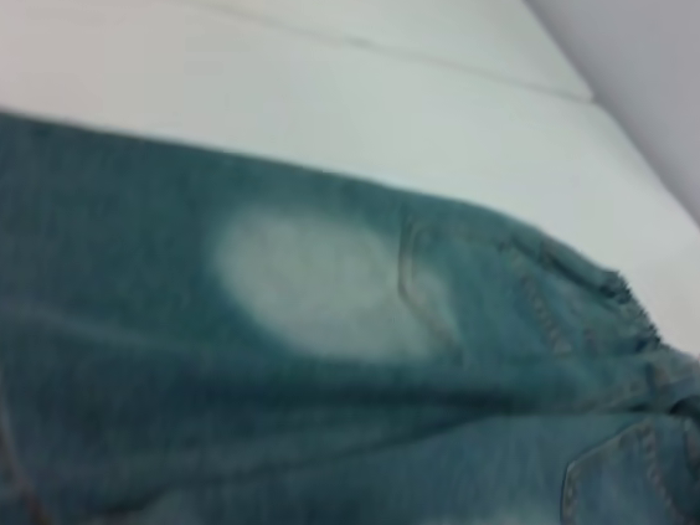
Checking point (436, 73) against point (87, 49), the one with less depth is point (87, 49).
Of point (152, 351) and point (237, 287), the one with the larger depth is point (237, 287).
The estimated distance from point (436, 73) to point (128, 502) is 53 cm.
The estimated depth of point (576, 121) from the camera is 89 cm.
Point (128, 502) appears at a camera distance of 26 cm.
